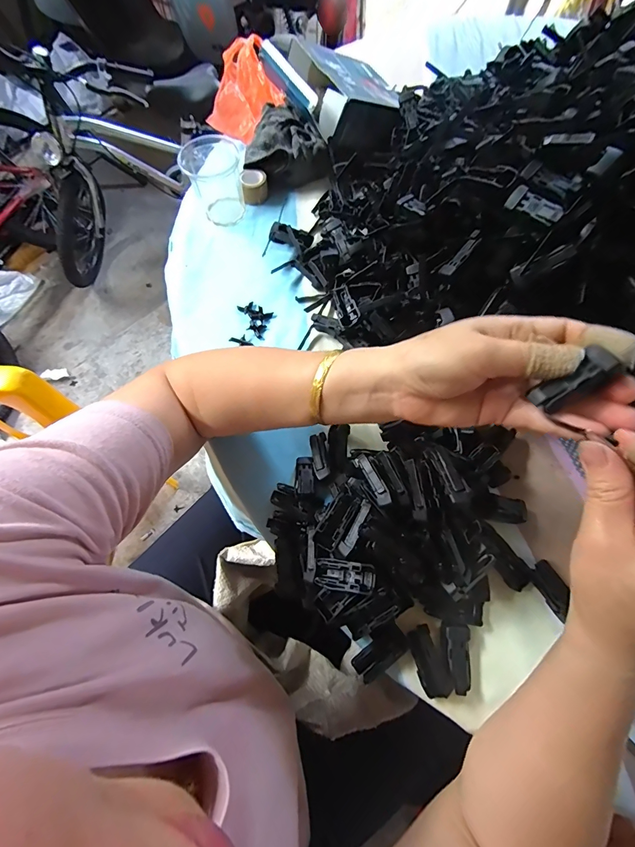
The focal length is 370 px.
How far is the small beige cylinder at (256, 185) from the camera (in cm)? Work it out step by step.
Edge pixels: (254, 169), (254, 205)
Actual size ≈ 4.7 cm
Apparent size = 205 - 169 = 36 px
Distance = focal length · actual size / apparent size = 370 · 4.7 / 36 = 48.3 cm
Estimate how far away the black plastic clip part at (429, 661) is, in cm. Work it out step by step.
Edge pixels: (417, 625), (441, 698)
Actual size ≈ 5.9 cm
Apparent size = √((441 - 417)² + (698 - 625)²) = 77 px
Distance = focal length · actual size / apparent size = 370 · 5.9 / 77 = 28.4 cm
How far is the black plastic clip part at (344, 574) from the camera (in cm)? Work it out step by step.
Edge pixels: (315, 572), (375, 581)
Actual size ≈ 4.6 cm
Apparent size = √((375 - 315)² + (581 - 572)²) = 61 px
Distance = focal length · actual size / apparent size = 370 · 4.6 / 61 = 27.9 cm
